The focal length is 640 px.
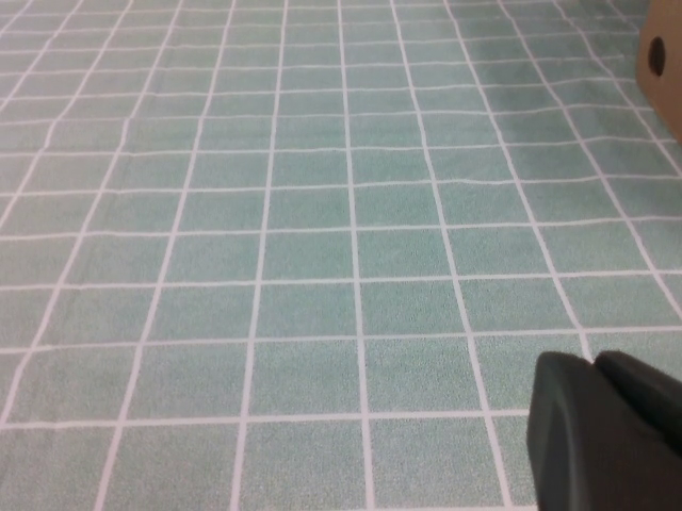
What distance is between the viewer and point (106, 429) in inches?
9.86

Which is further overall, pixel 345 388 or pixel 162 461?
pixel 345 388

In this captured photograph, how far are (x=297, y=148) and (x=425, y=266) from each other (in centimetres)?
13.1

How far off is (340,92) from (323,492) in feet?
0.988

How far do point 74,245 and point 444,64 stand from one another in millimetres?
292

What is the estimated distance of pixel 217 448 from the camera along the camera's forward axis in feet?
0.794

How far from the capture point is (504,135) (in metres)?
0.400

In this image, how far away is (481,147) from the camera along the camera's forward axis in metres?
0.391

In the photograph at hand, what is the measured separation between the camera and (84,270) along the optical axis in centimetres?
32.1

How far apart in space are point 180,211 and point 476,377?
0.186 metres

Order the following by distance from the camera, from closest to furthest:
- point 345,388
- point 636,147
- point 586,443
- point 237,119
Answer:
1. point 586,443
2. point 345,388
3. point 636,147
4. point 237,119

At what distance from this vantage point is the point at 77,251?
331 mm

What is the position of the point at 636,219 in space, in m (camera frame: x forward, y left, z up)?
(0.334, -0.154, 0.023)

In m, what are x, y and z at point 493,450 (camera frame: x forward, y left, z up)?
(0.237, -0.057, -0.068)

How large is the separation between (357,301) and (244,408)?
74 mm

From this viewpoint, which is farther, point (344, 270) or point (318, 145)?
point (318, 145)

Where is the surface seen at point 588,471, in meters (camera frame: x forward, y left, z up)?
(0.072, -0.028, -0.023)

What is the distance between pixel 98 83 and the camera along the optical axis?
473 mm

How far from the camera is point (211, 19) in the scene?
1.834 feet

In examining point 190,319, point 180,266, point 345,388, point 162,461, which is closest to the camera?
point 162,461

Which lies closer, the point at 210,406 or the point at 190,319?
the point at 210,406

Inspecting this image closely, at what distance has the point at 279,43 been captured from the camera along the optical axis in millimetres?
518

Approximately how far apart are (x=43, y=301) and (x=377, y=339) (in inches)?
6.23
